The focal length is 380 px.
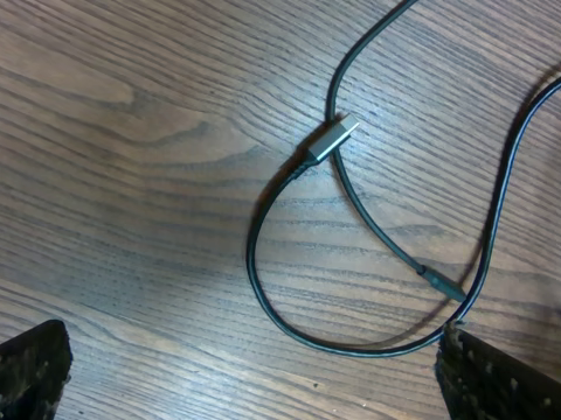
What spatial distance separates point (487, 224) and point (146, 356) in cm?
21.6

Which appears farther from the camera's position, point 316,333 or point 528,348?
point 528,348

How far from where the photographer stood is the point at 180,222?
20.5 centimetres

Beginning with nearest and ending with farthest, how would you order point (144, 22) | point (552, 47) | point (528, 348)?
1. point (144, 22)
2. point (552, 47)
3. point (528, 348)

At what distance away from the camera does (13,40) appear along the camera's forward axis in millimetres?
175

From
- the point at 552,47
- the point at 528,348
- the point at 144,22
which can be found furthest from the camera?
the point at 528,348

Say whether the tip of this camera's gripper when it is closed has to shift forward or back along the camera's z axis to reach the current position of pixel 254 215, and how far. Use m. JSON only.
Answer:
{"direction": "forward", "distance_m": 0.115}

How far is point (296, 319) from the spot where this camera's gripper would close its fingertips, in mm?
137

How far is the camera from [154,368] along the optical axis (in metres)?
0.222

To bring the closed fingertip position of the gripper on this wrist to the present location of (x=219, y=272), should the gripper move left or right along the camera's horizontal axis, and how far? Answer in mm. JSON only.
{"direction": "left", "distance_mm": 29}

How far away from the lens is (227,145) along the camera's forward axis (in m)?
0.199

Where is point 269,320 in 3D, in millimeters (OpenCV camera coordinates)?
(-7, 65, 225)

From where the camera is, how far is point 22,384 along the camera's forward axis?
2.93 inches

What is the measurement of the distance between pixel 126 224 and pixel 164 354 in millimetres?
82

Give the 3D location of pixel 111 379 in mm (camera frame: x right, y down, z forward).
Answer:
(-101, 102, 220)

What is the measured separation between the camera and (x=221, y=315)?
220 mm

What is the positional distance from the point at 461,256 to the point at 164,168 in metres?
0.179

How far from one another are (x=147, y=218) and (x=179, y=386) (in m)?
0.107

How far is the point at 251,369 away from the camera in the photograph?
231 mm

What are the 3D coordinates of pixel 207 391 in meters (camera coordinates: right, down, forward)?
(-0.045, 0.112, 0.230)

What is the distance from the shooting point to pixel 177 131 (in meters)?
0.194

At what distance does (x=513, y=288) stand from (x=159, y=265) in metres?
0.215

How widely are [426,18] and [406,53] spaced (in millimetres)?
20

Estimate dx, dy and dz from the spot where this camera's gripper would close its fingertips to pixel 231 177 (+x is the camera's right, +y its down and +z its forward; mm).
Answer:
(-20, -51, 108)

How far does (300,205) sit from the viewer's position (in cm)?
21.2

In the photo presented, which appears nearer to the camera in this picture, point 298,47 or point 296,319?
point 298,47
